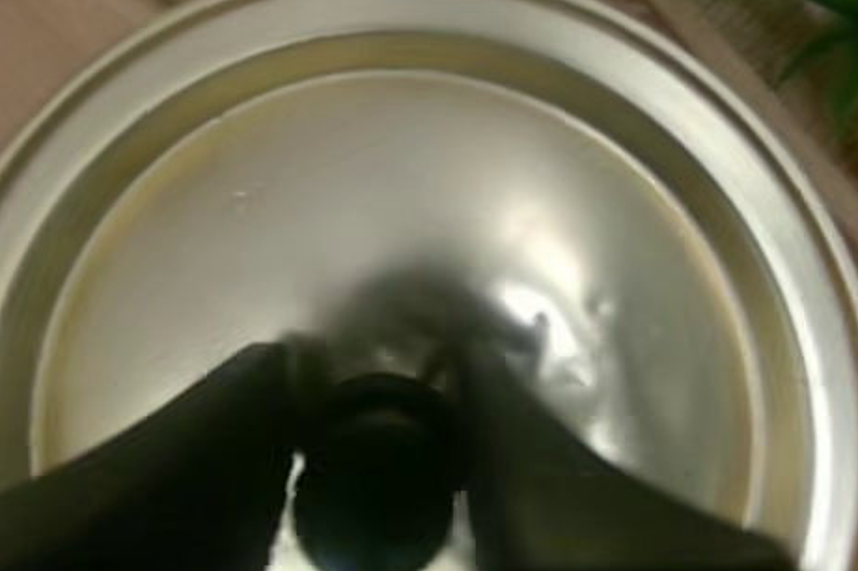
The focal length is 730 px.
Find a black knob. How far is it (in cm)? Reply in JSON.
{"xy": [375, 489], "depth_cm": 11.0}
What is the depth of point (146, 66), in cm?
12.6
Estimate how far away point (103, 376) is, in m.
0.13
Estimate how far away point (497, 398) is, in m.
0.10
